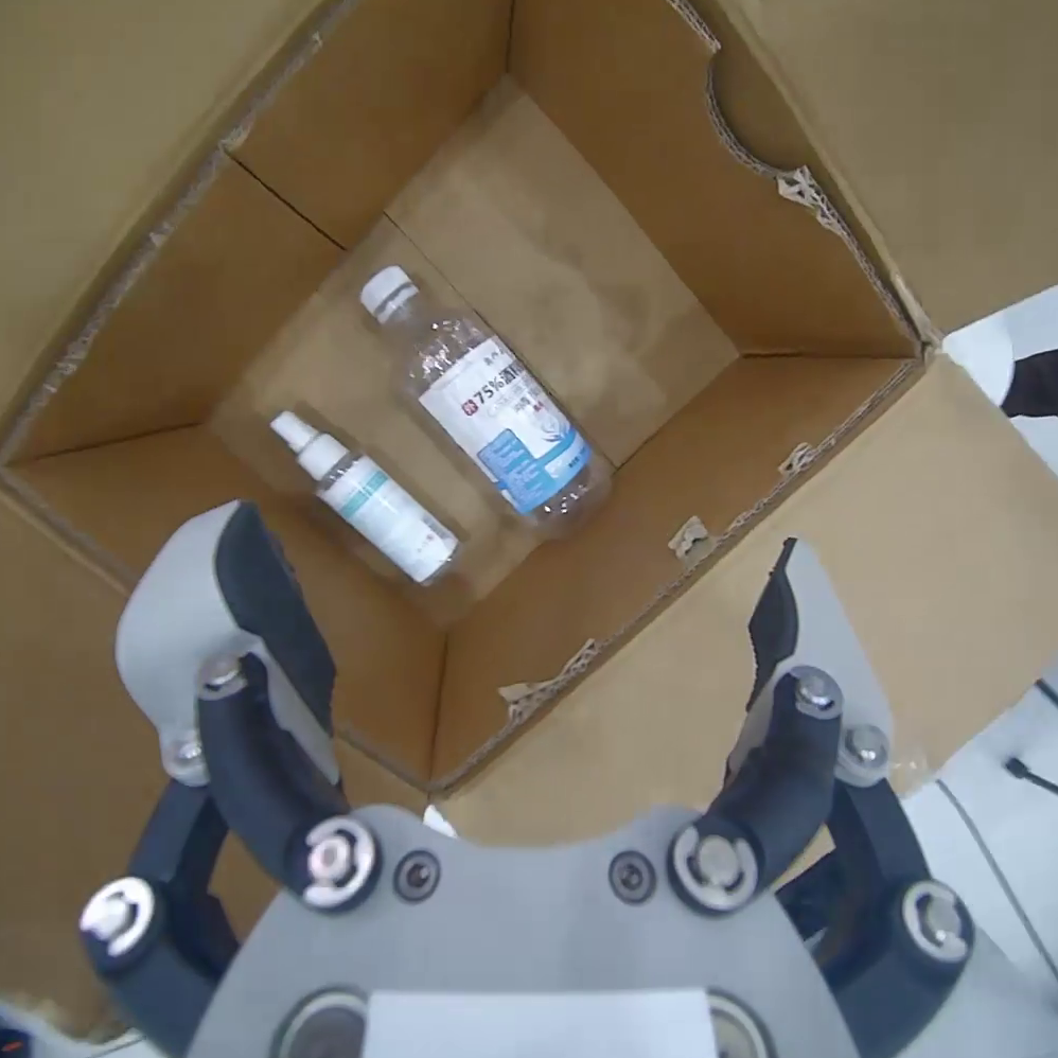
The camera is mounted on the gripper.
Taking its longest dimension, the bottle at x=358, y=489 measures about 0.139 m.
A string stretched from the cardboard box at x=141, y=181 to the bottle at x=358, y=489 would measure 0.184 m.
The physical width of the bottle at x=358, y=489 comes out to 0.038 m.
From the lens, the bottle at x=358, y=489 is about 0.311 m away.
